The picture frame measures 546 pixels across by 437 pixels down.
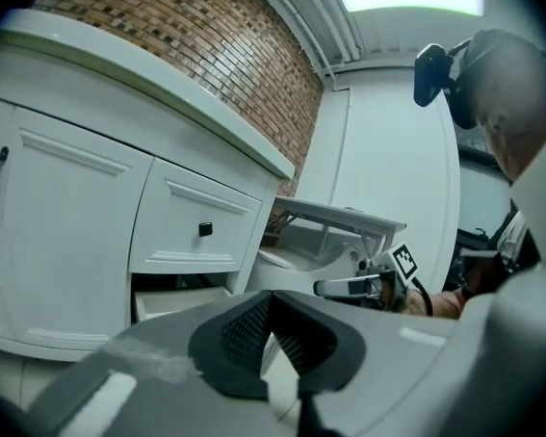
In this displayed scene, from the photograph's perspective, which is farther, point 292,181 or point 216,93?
point 292,181

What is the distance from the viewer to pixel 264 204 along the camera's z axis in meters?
0.43

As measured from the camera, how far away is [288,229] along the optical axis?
1.33 metres

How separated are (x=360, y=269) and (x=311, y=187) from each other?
1.12 metres

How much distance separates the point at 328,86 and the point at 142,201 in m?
2.20

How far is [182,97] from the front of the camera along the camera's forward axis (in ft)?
0.55

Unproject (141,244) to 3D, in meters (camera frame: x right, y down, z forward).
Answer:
(-0.240, 0.049, 0.206)

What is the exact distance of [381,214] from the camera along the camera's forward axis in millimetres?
983

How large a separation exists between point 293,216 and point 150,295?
3.200 ft

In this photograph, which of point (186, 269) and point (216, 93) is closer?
point (186, 269)

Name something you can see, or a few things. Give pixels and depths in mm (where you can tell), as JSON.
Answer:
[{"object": "brick wall", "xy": [233, 53]}, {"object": "countertop", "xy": [146, 91]}, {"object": "small black knob", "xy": [205, 228], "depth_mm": 291}, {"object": "ceiling light", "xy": [411, 1]}, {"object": "bottom drawer", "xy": [180, 300], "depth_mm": 306}, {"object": "white vanity", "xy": [60, 207]}]

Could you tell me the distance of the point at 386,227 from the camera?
0.53m

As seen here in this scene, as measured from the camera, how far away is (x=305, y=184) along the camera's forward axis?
133.9 centimetres

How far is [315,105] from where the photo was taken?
4.346 feet

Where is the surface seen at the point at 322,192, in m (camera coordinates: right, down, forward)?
(0.437, -0.234, 1.250)

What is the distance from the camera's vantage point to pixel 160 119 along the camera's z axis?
179mm

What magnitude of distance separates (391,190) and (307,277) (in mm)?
967

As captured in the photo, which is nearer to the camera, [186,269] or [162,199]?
[162,199]
